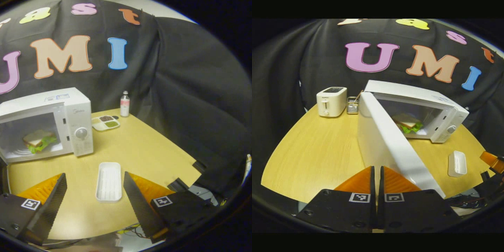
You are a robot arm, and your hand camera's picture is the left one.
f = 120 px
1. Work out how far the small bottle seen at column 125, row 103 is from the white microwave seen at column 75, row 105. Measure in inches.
approx 18.0in
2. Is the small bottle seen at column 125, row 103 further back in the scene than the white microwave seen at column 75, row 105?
yes
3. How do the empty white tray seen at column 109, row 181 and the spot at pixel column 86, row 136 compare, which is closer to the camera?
The empty white tray seen at column 109, row 181, it seems.
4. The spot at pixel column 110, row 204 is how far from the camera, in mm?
That's 247mm.
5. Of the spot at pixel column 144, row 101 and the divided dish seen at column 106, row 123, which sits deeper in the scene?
That would be the spot at pixel column 144, row 101.
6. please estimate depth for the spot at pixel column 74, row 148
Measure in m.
It's about 0.365m away.
